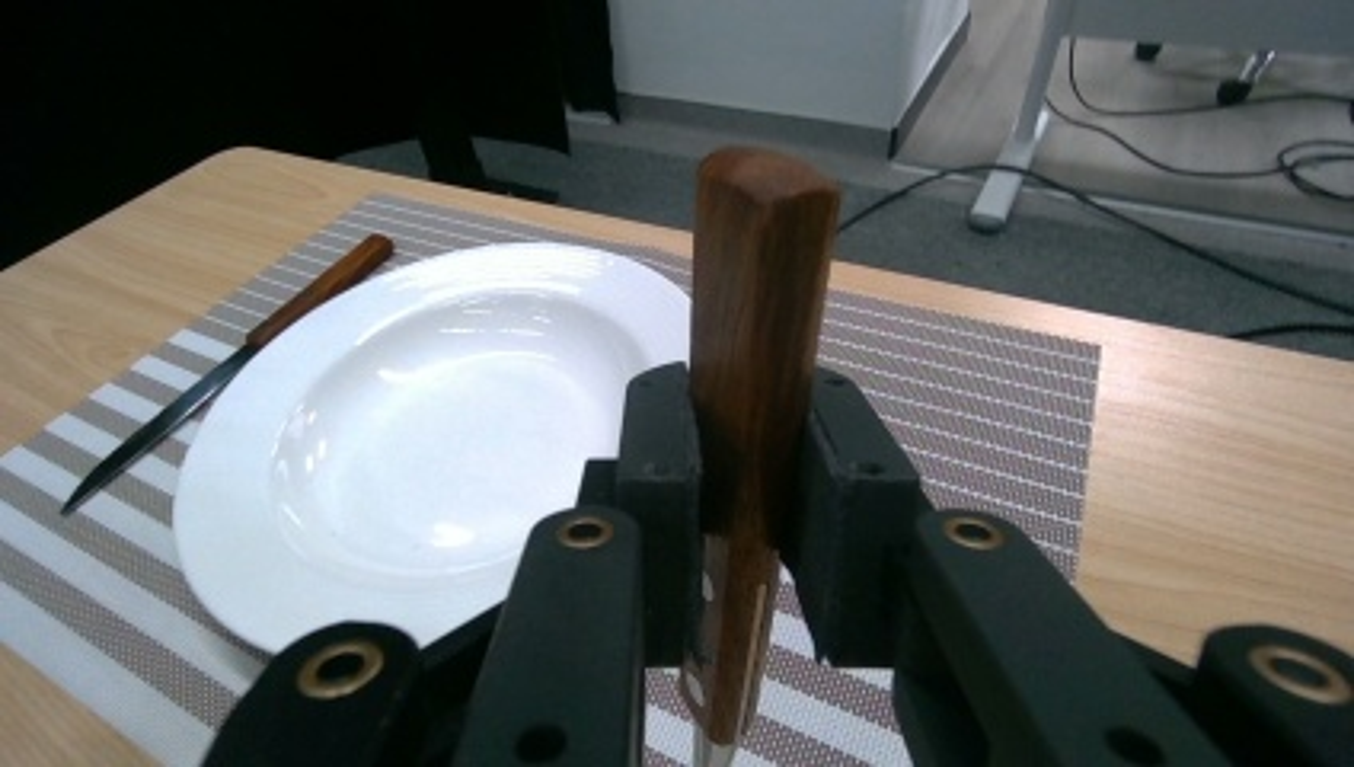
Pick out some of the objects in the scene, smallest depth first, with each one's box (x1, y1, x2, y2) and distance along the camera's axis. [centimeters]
knife with wooden handle: [680, 147, 840, 764], 8.6 cm
striped placemat: [0, 195, 1099, 764], 28.3 cm
white plate: [172, 243, 690, 652], 29.3 cm

